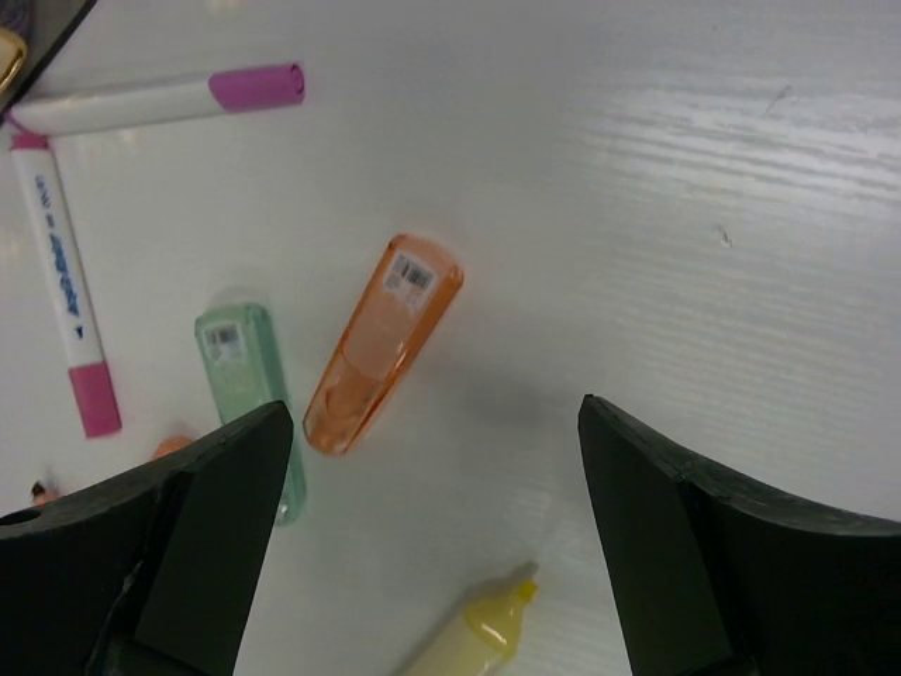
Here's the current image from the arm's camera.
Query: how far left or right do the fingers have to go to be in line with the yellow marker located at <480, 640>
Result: Right 1.5 cm.
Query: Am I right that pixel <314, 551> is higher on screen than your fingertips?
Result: No.
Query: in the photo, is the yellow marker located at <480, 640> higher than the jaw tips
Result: No.
